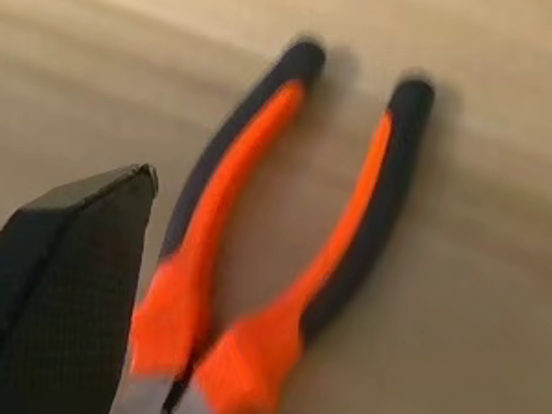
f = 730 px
Input: Check which of the surface at [449, 15] and the surface at [15, 332] is farther from the camera.
Output: The surface at [449, 15]
Input: Check which of the surface at [337, 155] and the surface at [396, 396] is farther from the camera.
Output: The surface at [337, 155]
Input: Check which of the surface at [359, 48] and the surface at [381, 137] is farther from the camera.
Output: The surface at [359, 48]
Input: Camera-to-surface at [503, 184] range?
Output: Approx. 19.2 cm
